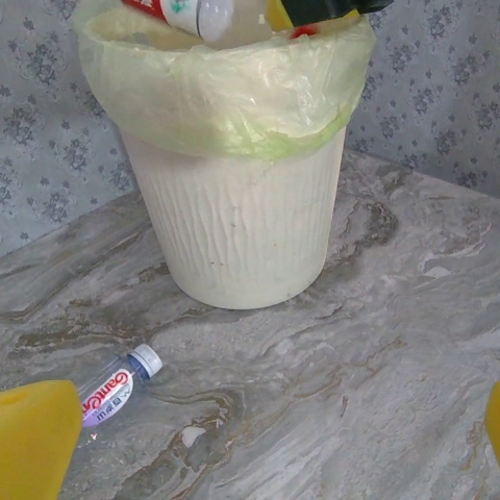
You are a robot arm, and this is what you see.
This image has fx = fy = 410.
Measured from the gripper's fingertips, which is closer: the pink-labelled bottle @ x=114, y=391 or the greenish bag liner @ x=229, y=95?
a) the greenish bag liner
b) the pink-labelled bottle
a) the greenish bag liner
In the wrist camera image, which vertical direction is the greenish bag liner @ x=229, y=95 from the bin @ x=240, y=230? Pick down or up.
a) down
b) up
b) up
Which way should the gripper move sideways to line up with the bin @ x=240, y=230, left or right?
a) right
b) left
b) left
